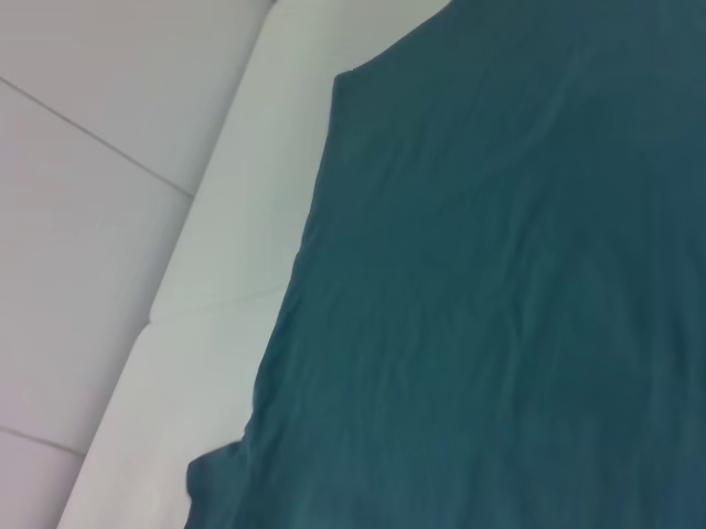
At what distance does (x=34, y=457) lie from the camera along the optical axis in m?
0.820

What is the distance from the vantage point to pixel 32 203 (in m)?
0.853

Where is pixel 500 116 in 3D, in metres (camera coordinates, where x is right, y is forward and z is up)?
(0.110, 0.528, 0.118)

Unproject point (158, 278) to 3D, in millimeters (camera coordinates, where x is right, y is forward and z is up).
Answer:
(-283, 942, -16)

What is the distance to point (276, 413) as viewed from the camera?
0.552 meters

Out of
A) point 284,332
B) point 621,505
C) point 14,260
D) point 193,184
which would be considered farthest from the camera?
point 193,184

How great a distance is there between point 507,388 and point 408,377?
0.085m

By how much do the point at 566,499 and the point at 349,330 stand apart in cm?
24.0

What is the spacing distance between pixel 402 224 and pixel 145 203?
1.698ft

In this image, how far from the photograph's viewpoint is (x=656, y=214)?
1.245ft

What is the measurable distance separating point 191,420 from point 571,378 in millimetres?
424

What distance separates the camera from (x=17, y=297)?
0.829 m

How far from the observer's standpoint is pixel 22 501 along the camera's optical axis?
2.637ft

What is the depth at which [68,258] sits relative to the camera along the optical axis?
2.863ft

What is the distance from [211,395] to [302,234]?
184 millimetres

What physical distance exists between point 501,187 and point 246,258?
13.99 inches

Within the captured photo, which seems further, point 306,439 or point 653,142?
point 306,439

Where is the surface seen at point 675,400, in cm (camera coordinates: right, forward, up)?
(15.0, 32.2, -6.4)

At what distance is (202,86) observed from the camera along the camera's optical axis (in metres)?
1.025

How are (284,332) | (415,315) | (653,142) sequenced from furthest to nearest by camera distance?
(284,332), (415,315), (653,142)

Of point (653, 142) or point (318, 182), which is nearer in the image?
point (653, 142)

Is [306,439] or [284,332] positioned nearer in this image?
[306,439]

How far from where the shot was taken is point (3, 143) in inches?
33.02
